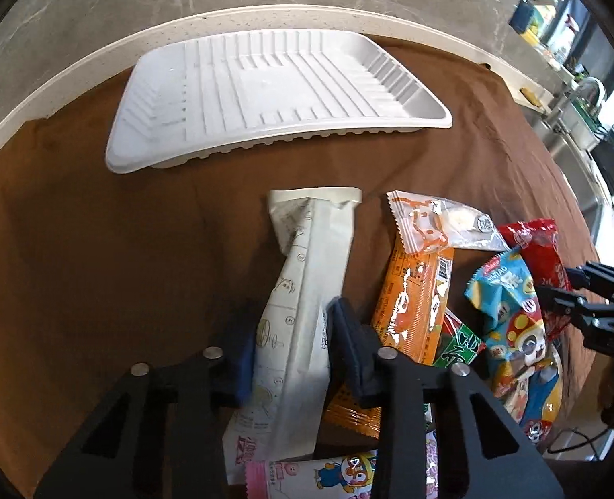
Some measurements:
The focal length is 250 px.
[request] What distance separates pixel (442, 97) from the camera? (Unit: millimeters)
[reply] 197 mm.
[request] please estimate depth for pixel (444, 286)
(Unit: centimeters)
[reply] 12.6 cm.
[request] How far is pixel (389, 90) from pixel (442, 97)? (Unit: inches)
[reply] 2.7 in.
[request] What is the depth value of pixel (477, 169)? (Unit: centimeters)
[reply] 16.1 cm.
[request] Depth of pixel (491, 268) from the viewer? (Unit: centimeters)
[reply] 13.0 cm.
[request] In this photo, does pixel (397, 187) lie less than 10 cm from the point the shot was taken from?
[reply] No.
